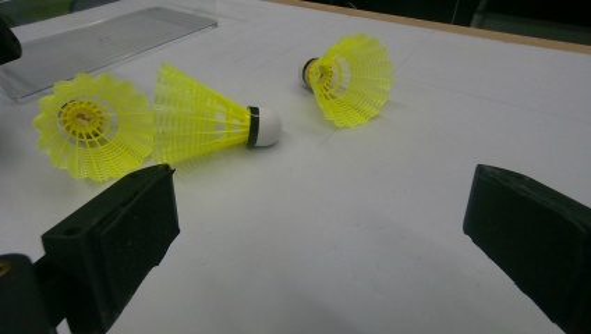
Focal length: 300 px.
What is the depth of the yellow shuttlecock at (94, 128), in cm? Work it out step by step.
Actual size ~ 6.3 cm
Endpoints: (94, 77), (94, 180)
Apparent size = 180 - 77 = 103 px
Depth = focal length * actual size / apparent size = 300 * 6.3 / 103 = 18.3 cm
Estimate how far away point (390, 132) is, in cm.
22.5
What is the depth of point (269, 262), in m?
0.149
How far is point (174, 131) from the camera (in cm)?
17.9
